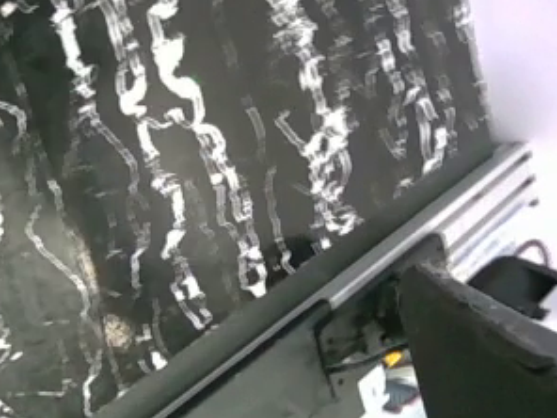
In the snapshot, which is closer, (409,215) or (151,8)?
(151,8)

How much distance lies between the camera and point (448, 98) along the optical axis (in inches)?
29.93

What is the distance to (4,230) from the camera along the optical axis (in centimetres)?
41.7

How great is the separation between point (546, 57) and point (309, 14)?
34.9 cm

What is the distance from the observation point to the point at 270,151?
22.65 inches

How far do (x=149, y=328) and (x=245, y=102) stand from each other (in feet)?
0.598

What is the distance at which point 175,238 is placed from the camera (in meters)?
0.511

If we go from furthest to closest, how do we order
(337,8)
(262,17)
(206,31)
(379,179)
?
(379,179)
(337,8)
(262,17)
(206,31)

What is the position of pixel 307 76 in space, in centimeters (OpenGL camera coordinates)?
(2.3, 10.9, -60.4)

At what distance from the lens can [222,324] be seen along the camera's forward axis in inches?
21.64

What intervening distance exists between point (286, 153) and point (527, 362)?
1.624 ft

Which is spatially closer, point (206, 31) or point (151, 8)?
point (151, 8)

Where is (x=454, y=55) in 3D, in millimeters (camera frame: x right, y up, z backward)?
(178, 157, -765)

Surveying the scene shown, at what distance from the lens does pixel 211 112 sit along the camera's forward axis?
53.0 centimetres

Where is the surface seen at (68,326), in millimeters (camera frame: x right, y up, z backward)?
(-132, -74, -452)

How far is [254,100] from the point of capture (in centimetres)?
56.0

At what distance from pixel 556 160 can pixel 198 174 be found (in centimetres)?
51.9

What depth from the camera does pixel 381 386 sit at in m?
0.692

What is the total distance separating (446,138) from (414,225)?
0.333 feet

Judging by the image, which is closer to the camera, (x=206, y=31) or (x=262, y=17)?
(x=206, y=31)

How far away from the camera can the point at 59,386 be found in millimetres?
449

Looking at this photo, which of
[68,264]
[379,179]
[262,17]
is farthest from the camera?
[379,179]

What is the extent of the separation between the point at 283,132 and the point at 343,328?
0.179 meters
